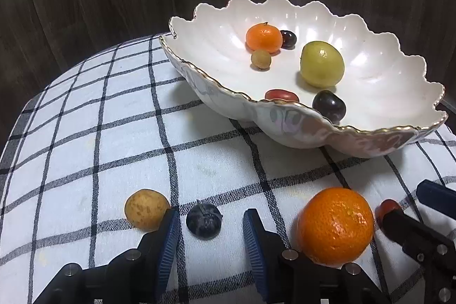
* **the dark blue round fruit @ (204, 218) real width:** 20 mm
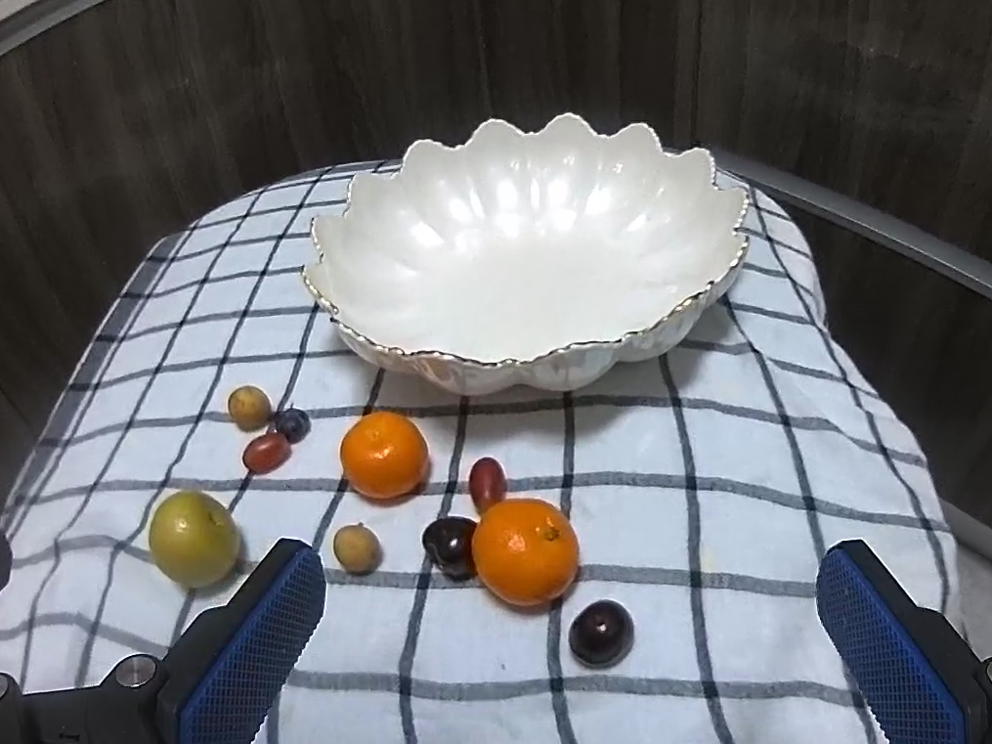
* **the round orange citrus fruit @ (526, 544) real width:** 43 mm
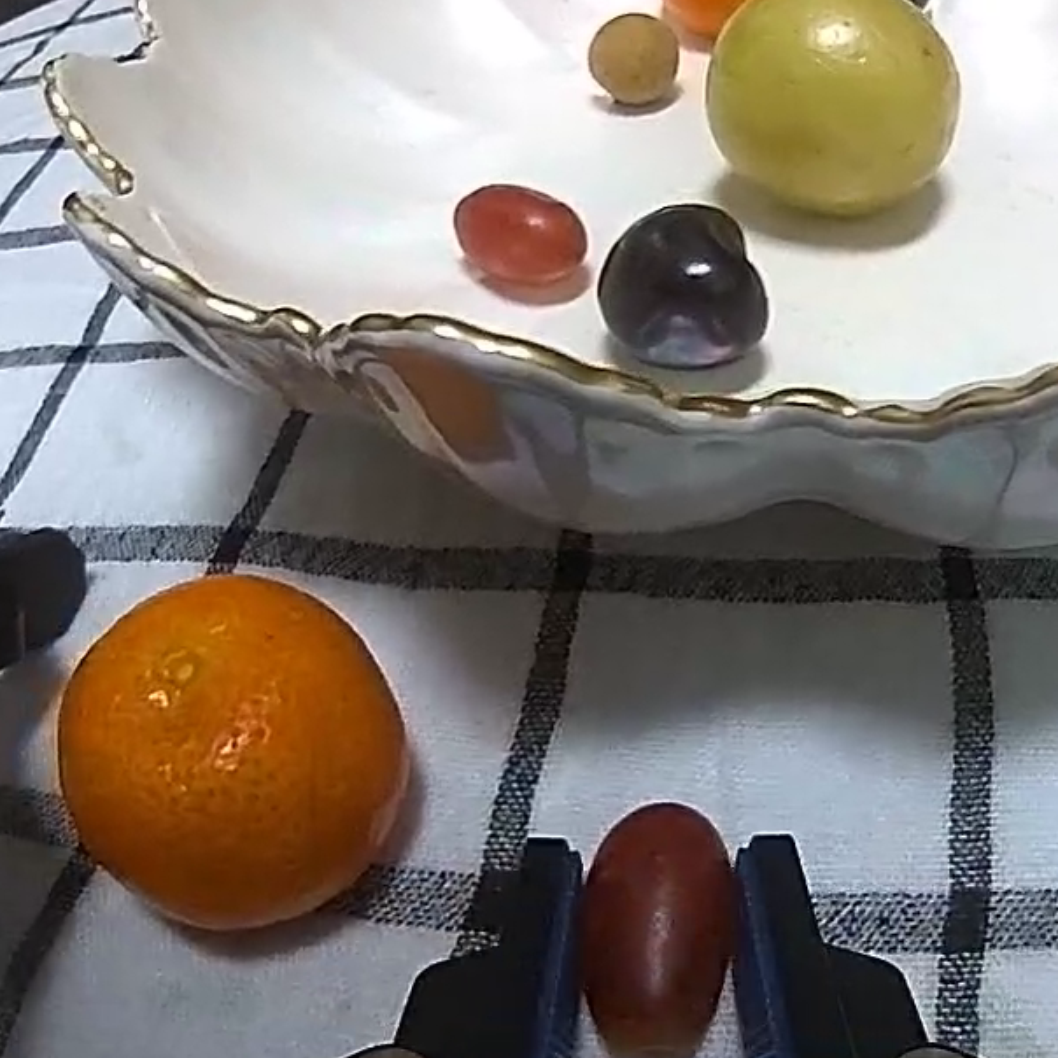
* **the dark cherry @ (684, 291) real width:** 26 mm
